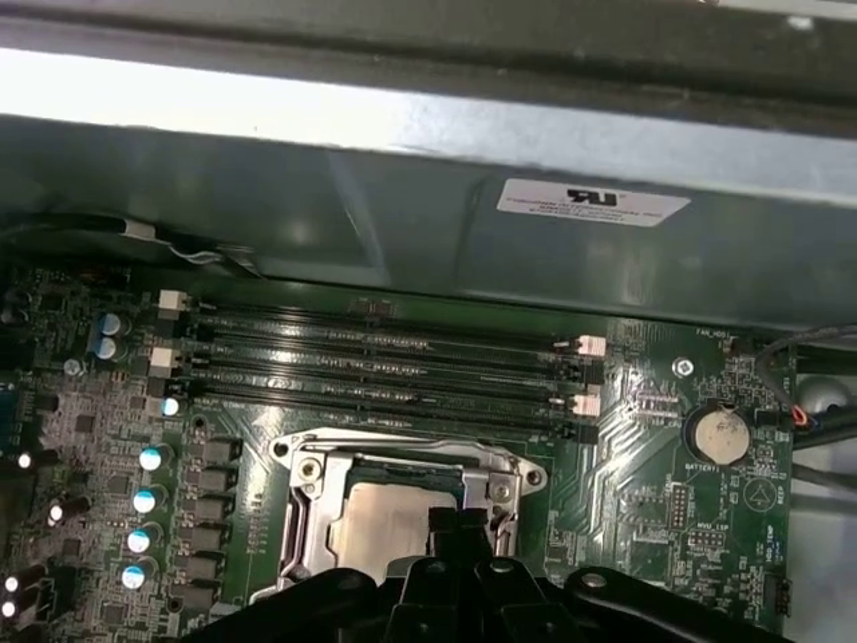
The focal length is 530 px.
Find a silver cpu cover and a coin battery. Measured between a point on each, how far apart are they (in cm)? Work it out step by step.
Silver cpu cover: pixel (311, 515), depth ≈ 18.9 cm
Coin battery: pixel (717, 432), depth ≈ 19.1 cm
Difference in the image plane ≈ 14.9 cm
Depth difference = 19.1 - 18.9 = 0.2 cm
Straight-line distance = √(difference in the image plane² + depth difference²) = √(14.9² + 0.2²) = 14.9 cm
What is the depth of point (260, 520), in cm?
19.3
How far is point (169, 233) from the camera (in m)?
0.167
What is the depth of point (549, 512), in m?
0.194
